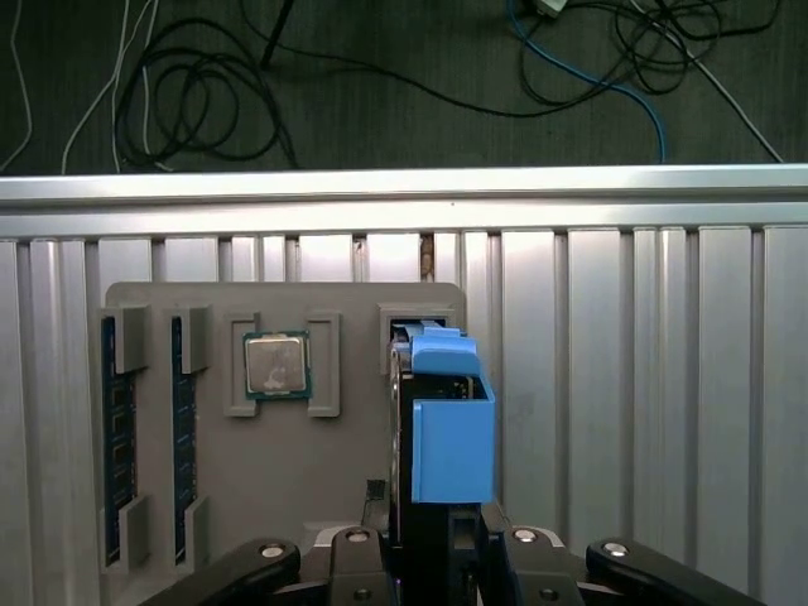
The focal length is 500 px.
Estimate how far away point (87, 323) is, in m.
0.30
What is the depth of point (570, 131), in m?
1.14
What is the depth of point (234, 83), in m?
1.13
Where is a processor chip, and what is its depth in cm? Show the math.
Pixel: (275, 356)
Edges: (276, 334), (278, 397)
Span in the image = sqrt((278 - 276)^2 + (397 - 334)^2) = 63 px
Physical span ≈ 3.6 cm
Depth = focal length * physical span / span in the image = 500 * 3.6 / 63 = 28.6 cm
